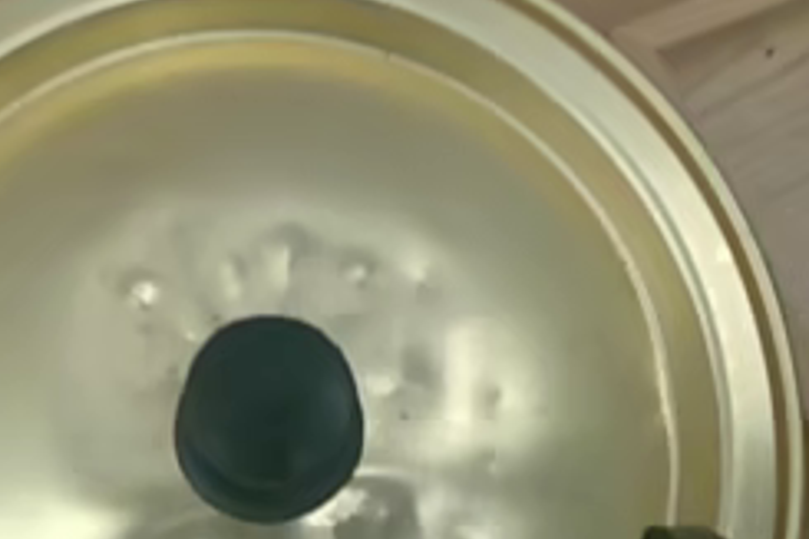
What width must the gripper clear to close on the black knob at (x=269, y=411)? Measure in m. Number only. 0.025
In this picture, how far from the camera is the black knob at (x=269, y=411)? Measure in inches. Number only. 6.8
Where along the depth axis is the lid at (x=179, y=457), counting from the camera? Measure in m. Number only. 0.183
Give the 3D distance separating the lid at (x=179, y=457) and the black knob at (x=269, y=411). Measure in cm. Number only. 1.9
